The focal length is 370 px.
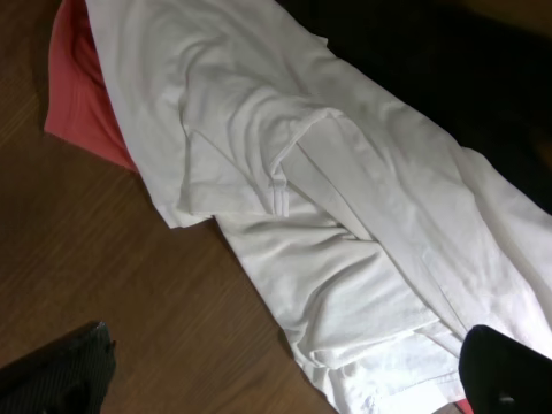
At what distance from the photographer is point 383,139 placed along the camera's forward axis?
286 mm

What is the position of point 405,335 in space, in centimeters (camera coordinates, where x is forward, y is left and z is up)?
(28.6, -10.0, -9.9)

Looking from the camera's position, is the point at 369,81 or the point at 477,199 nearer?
the point at 477,199

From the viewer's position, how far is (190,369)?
0.293 meters

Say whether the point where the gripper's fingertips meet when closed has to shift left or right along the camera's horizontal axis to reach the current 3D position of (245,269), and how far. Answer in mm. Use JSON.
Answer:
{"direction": "left", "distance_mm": 26}

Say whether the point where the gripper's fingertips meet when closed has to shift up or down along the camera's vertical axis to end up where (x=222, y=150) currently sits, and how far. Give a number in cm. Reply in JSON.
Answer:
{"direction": "up", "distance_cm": 7.7}

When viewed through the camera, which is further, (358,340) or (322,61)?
(322,61)

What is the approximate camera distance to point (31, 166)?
0.980 ft

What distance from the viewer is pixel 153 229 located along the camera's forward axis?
301mm

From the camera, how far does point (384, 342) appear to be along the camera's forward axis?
0.938 ft

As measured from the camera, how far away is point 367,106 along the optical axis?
11.69 inches

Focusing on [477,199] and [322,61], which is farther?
[322,61]

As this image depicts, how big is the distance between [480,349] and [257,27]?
11.30 inches

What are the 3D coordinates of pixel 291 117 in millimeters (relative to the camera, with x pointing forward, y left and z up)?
(275, -12, 66)

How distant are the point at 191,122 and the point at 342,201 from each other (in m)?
0.126

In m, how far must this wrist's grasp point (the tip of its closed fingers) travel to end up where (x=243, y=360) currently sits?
0.222

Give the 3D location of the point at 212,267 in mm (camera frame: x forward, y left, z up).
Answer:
(302, 51, -48)

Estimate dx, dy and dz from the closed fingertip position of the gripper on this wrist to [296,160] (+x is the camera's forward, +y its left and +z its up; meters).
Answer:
(0.180, -0.012, 0.069)

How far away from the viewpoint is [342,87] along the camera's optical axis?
0.983 ft

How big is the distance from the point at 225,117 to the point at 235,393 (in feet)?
0.700

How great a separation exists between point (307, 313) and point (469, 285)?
12.7 centimetres

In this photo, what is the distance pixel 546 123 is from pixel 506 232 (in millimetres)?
125

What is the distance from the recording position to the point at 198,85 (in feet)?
0.919

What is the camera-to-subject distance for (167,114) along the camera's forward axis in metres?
0.282

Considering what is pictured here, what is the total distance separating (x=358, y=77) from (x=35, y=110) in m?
0.263
